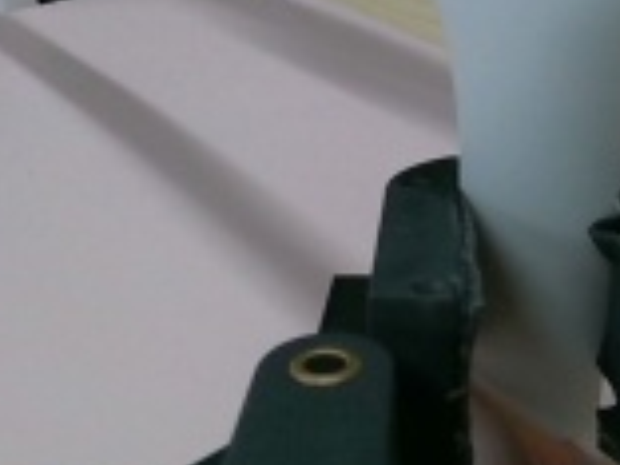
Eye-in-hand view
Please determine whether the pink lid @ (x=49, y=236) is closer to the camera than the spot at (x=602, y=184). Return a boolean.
false
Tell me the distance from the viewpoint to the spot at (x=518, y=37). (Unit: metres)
0.077 metres
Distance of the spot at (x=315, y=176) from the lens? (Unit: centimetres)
15.7 centimetres
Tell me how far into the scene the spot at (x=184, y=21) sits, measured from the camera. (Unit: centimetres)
22.8 centimetres
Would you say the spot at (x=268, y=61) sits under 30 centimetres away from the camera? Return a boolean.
true
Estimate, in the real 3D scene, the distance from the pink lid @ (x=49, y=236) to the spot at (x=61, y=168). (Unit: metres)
0.030 metres
